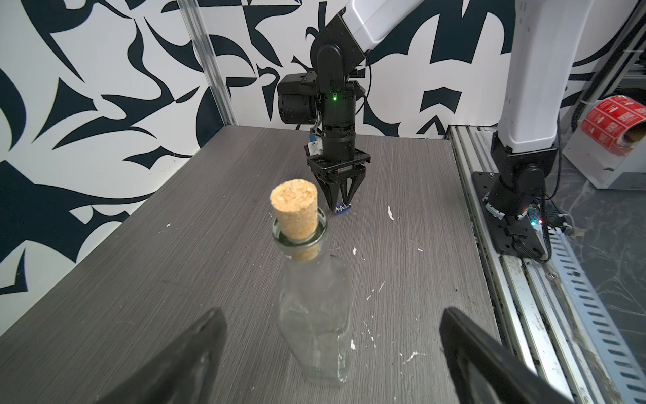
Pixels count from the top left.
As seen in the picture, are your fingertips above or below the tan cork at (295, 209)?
Below.
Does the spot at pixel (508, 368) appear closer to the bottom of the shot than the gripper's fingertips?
Yes.
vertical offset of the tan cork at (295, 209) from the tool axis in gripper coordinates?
Up: 3.6 centimeters.
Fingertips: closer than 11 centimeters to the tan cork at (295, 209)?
Yes.
